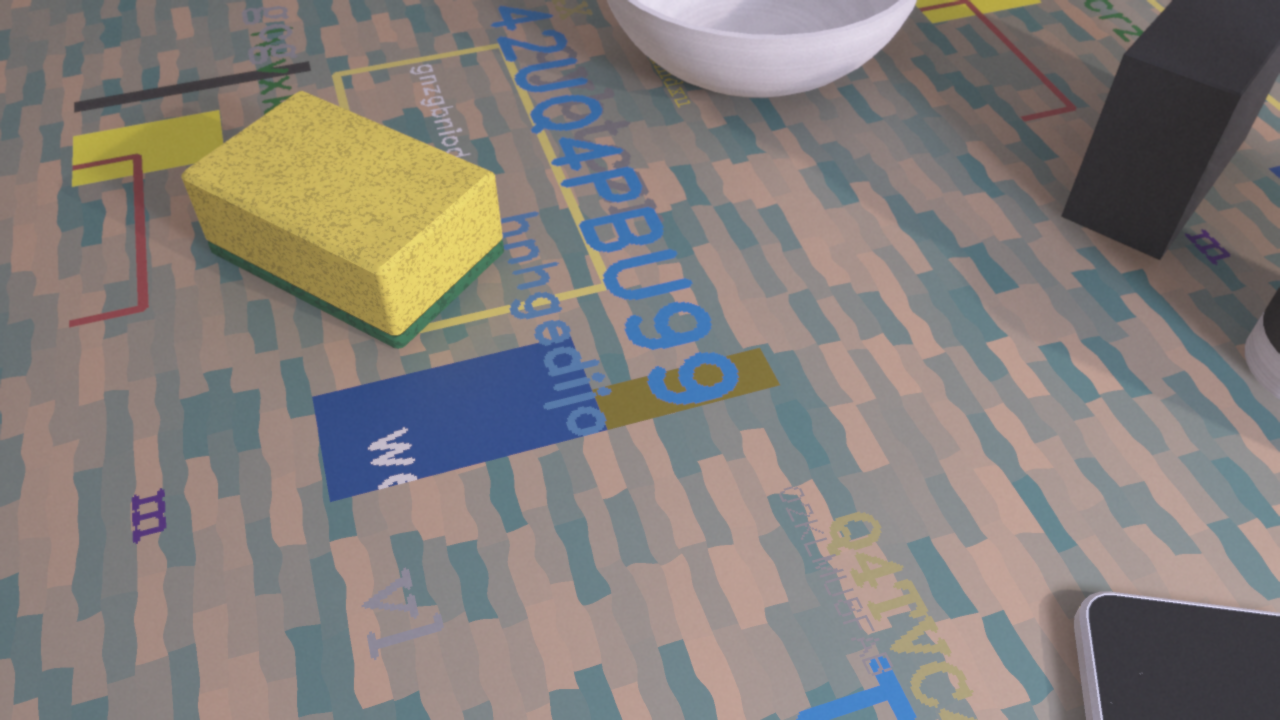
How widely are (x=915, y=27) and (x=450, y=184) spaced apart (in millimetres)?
260

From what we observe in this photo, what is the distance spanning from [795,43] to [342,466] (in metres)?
0.232

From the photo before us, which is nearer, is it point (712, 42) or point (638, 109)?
point (712, 42)

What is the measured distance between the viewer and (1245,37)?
37.7 cm

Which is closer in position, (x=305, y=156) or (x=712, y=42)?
(x=305, y=156)

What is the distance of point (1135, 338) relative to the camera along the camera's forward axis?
385 millimetres

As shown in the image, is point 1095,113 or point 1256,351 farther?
point 1095,113

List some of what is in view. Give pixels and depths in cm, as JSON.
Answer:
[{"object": "sponge", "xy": [348, 215], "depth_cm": 36.9}]

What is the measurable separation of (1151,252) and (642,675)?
25.7 cm

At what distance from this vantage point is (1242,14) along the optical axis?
1.271 feet

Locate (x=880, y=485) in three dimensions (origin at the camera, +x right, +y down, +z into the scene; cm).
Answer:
(7.6, 4.0, 34.3)

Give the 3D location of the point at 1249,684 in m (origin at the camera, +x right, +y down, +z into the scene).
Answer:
(0.163, 0.087, 0.290)

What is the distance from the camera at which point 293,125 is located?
402 mm

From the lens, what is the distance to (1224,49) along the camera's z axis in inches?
14.67

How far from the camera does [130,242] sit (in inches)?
16.42

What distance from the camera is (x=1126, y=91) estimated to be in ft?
1.244

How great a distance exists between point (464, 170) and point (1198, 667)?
27.7cm

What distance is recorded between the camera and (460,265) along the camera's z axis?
390 millimetres
